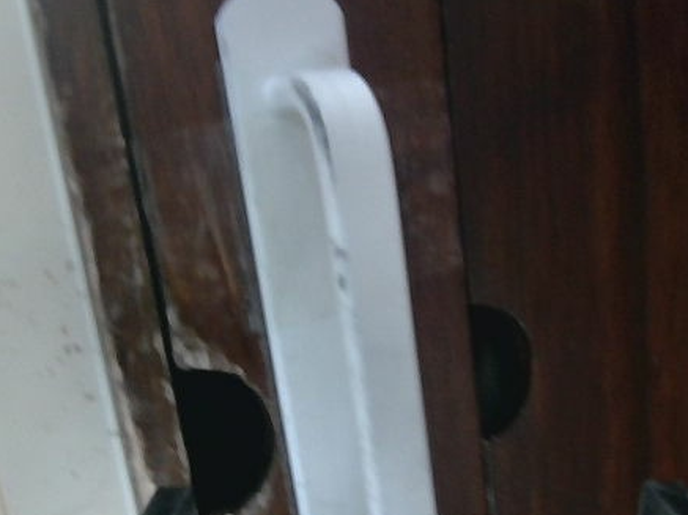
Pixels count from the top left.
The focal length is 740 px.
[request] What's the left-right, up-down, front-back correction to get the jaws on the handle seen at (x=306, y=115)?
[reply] left: 2.2 cm, up: 7.8 cm, back: 0.3 cm
